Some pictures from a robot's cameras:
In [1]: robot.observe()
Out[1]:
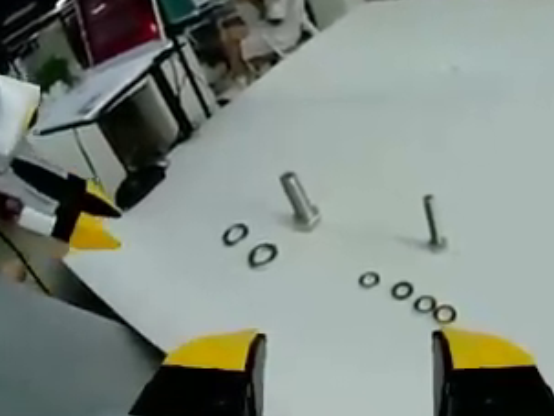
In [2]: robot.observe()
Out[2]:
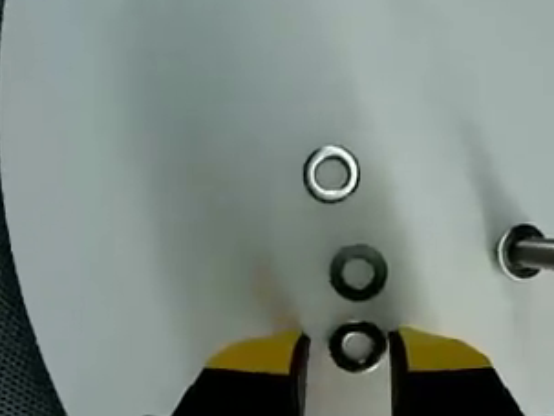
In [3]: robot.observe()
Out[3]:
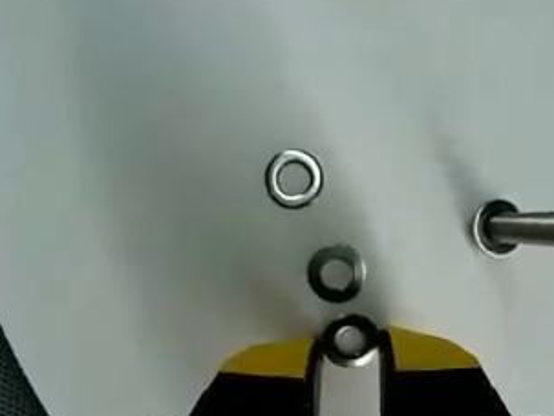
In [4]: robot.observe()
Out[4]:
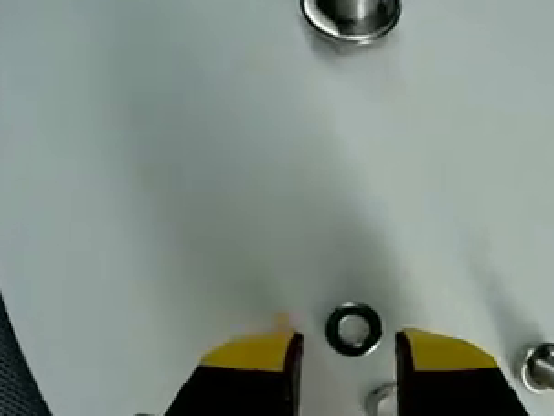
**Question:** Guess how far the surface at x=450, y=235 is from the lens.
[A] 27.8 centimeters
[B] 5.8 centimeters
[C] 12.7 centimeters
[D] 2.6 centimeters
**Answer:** C

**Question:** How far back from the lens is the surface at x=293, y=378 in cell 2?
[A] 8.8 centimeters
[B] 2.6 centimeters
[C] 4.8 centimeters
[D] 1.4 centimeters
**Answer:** A

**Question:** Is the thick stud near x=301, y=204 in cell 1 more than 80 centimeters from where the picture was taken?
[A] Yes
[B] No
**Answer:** B

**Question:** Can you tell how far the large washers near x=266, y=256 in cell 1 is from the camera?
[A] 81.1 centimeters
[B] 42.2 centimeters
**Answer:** B

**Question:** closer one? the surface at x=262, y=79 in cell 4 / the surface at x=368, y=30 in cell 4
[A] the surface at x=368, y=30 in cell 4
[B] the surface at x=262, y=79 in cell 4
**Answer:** A

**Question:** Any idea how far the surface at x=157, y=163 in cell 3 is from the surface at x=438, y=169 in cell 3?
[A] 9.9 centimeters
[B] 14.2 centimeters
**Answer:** A

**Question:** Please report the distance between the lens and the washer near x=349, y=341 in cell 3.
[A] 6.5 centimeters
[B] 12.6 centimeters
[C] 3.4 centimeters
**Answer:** B

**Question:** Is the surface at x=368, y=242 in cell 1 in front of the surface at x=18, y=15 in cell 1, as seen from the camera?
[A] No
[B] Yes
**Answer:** B

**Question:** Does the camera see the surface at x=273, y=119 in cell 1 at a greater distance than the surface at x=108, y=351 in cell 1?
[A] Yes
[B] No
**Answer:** A

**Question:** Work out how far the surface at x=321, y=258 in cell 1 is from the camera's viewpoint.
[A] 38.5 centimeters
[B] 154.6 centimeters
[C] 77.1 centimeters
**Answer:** A

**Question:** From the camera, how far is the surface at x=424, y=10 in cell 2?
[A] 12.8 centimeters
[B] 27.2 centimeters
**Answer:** A

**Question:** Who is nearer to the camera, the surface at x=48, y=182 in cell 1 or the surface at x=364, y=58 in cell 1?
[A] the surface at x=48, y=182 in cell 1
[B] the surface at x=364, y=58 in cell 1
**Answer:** A

